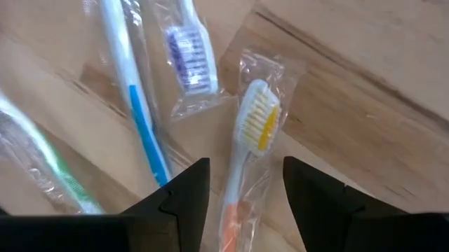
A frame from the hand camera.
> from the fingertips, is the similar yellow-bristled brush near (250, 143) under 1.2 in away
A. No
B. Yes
B
